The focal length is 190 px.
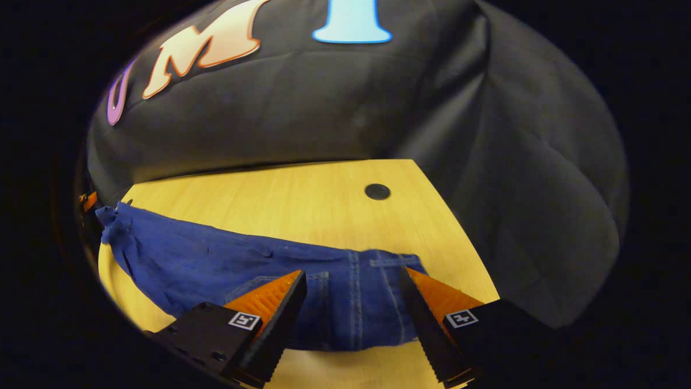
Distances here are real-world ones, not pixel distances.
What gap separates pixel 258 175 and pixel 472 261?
1.664 feet

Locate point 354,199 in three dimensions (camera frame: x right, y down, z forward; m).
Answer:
(0.018, 0.011, 0.369)

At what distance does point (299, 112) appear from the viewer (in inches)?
14.64

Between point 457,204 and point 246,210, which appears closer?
point 246,210

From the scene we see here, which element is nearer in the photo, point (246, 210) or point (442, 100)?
point (246, 210)

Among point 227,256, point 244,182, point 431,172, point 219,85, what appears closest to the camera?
point 227,256

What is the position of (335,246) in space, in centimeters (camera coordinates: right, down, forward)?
(-1.6, 8.8, 27.0)

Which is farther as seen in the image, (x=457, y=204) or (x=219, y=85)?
(x=457, y=204)

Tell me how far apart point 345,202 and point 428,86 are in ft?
1.35

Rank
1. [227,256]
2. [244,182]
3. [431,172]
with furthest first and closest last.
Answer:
[431,172] → [244,182] → [227,256]

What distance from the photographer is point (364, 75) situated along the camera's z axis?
337 mm

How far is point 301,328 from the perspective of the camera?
13.8 cm

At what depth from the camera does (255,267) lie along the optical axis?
0.21 meters

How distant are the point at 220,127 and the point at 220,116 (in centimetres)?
3.1

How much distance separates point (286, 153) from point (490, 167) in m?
0.66

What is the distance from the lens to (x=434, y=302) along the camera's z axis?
8.5cm

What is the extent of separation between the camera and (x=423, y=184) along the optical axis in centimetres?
41.5

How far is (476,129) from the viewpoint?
498 mm

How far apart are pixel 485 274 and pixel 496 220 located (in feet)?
1.49

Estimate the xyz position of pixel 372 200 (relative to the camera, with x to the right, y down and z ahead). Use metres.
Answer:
(0.052, 0.014, 0.365)

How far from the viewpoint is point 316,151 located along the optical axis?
0.46 m

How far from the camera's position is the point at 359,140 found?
466mm

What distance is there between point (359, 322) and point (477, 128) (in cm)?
70.0
